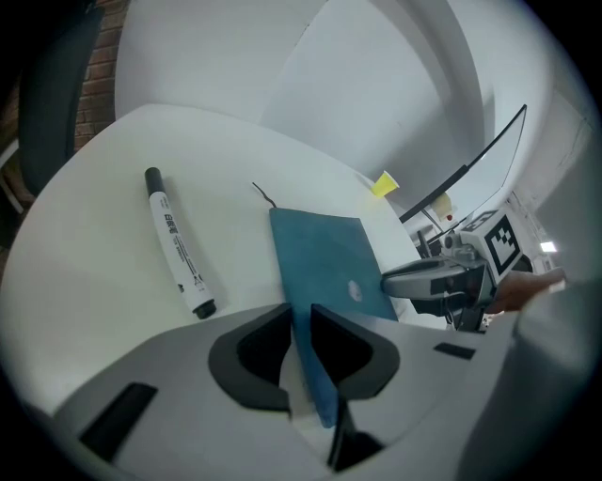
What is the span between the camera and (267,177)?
0.19 m

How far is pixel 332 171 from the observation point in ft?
1.12

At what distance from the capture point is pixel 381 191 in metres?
0.42

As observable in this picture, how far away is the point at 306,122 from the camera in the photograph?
44.9cm

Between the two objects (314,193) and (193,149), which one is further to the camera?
(314,193)

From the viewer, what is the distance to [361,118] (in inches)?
17.88

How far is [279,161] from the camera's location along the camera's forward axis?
23.4 cm

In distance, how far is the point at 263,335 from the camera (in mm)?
69

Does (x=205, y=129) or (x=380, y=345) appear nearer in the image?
(x=380, y=345)

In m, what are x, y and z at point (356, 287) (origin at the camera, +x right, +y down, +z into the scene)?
(0.066, 0.058, 0.155)

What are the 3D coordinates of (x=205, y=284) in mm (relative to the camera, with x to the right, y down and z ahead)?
(-68, 33, 88)

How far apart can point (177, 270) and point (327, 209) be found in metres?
0.21

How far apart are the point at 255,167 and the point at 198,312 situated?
191 mm

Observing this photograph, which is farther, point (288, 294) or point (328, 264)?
point (328, 264)

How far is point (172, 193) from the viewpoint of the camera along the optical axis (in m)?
0.11

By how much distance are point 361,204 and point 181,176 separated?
343 millimetres

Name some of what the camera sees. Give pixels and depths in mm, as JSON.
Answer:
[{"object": "marker", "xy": [175, 244], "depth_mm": 84}, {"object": "blue notebook", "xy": [322, 258], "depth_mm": 153}]

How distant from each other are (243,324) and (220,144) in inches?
9.56
